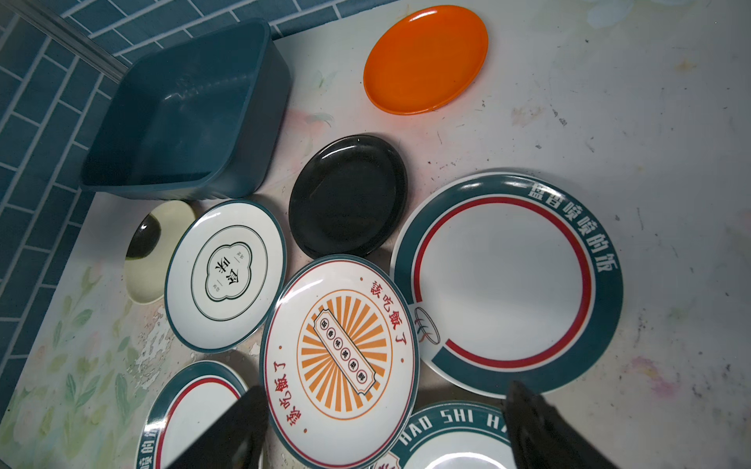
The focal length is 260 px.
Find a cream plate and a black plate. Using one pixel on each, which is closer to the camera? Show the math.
Cream plate: at (340, 365), depth ≈ 26.0 cm
Black plate: at (348, 201), depth ≈ 31.5 cm
Compare the depths: 26.0 < 31.5
Answer: cream plate
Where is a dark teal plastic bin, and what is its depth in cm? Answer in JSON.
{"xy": [186, 137], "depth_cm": 47.5}
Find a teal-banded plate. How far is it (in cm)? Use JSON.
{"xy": [507, 277], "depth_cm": 23.7}
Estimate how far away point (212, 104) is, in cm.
47.7
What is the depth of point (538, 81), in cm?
28.3
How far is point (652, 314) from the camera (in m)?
0.200
